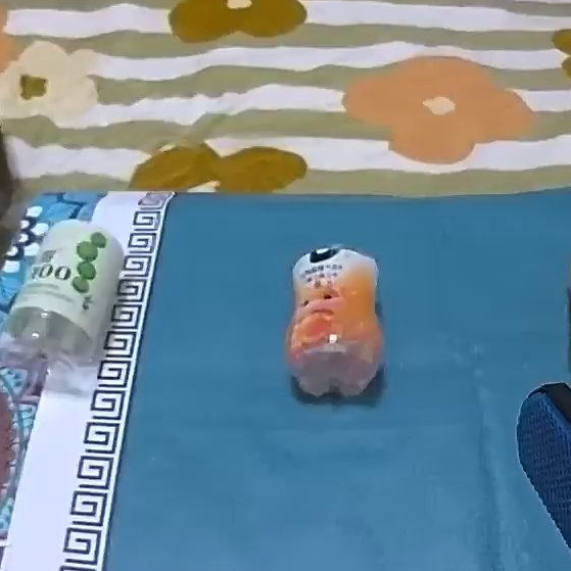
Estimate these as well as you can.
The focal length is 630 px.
Q: If I nudge the green-dotted cup at column 58, row 300 closer to the orange-printed cup at column 333, row 324, which way does it travel in the photo, left or right?
A: Right
Q: If the orange-printed cup at column 333, row 324 is dragged toward the green-dotted cup at column 58, row 300, which side of the orange-printed cup at column 333, row 324 leads, right or left?
A: Left
